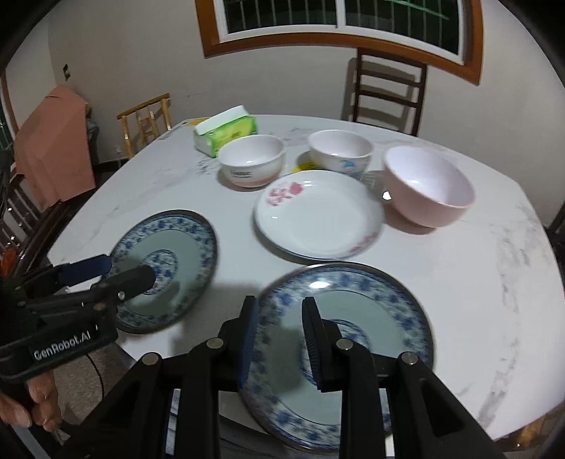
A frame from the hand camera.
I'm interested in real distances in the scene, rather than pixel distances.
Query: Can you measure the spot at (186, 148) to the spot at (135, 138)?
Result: 148.9 centimeters
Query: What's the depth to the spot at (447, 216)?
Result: 20.8 centimeters
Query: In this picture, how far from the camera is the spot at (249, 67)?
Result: 89.5 centimeters
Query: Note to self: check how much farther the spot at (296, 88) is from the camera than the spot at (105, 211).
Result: 55.9 centimeters
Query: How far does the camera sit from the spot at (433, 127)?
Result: 83.3 centimeters
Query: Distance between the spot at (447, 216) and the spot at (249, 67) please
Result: 122.2 centimeters
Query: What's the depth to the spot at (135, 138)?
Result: 141.5 centimeters
